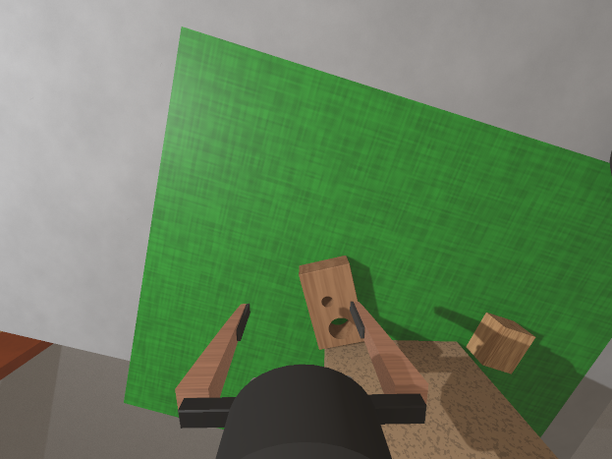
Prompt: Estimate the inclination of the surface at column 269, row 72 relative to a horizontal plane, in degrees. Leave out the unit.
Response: 0

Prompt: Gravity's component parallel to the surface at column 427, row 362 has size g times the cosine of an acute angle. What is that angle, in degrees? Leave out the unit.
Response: 0

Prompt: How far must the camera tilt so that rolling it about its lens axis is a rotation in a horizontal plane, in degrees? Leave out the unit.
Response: 15

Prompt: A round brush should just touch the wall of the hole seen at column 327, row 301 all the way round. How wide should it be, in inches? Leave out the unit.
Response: 0.5

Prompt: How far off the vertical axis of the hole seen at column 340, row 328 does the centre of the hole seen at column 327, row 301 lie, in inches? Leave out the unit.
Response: 1.4

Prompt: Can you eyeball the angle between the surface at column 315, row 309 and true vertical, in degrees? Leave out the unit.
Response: 90

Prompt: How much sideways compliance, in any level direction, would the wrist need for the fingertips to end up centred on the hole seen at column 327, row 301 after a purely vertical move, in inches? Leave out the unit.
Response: 1.8

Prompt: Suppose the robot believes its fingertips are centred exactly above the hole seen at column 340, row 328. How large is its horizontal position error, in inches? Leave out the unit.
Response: 3.2

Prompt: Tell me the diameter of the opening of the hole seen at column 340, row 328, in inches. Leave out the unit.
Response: 1.0

